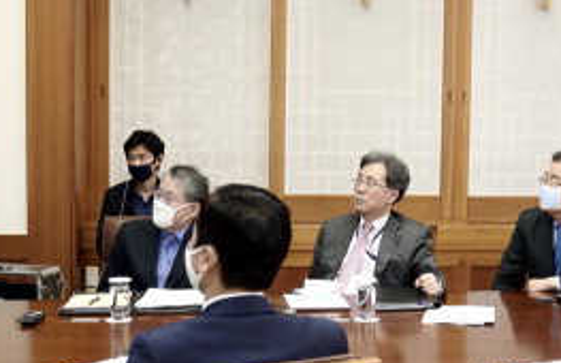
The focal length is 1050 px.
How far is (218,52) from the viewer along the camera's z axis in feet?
19.5

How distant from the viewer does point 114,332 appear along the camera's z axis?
3286mm

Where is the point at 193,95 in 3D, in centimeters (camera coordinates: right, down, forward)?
(-47, -47, 595)

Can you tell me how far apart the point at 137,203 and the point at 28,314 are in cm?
183

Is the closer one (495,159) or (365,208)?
(365,208)

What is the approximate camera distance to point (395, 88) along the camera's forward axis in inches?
233

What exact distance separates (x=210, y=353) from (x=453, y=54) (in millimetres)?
4123

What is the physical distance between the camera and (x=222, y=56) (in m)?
5.94

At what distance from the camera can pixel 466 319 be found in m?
3.41

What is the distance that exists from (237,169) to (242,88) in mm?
452

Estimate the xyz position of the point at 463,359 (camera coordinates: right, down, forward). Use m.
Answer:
(0.51, 0.50, 2.89)

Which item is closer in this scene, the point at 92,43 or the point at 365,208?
the point at 365,208

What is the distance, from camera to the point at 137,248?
13.5 feet

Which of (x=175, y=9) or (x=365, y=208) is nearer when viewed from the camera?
(x=365, y=208)

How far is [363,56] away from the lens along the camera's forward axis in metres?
5.90

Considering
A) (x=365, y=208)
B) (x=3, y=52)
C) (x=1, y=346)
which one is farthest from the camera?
(x=3, y=52)

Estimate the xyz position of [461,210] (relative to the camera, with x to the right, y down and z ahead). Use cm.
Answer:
(104, 16, 594)

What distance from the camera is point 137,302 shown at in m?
3.70

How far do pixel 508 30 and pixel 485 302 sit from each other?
2.52 metres

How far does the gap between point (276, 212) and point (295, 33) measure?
3.80 m

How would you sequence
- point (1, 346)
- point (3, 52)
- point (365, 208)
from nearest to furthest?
point (1, 346) → point (365, 208) → point (3, 52)

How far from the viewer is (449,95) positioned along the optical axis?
5.91 m

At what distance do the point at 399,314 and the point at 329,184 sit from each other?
2426 millimetres
